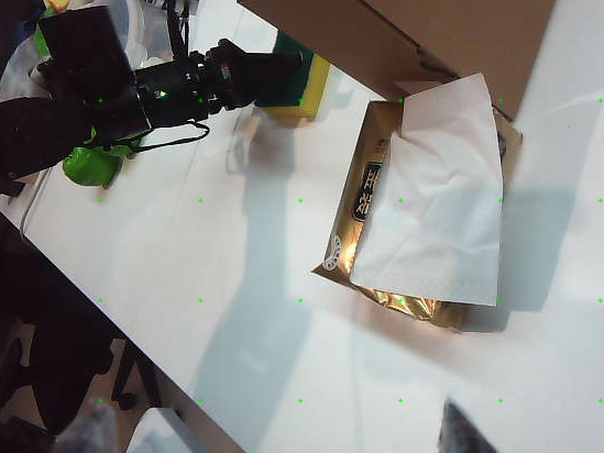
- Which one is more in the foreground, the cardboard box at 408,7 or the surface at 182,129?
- The cardboard box at 408,7
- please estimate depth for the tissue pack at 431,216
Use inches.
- ~11.4 inches
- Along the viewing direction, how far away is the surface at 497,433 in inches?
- ~11.3 inches
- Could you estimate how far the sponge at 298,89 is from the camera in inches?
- ~18.9 inches
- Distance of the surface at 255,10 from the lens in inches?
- ~11.5 inches
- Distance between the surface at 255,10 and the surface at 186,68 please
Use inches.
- ~7.3 inches
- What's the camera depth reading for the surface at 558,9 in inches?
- ~12.7 inches
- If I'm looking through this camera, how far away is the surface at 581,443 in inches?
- ~10.0 inches
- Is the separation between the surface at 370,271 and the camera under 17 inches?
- Yes
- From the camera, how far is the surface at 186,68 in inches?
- ~18.1 inches
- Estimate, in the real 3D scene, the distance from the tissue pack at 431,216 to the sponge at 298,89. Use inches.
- ~9.5 inches
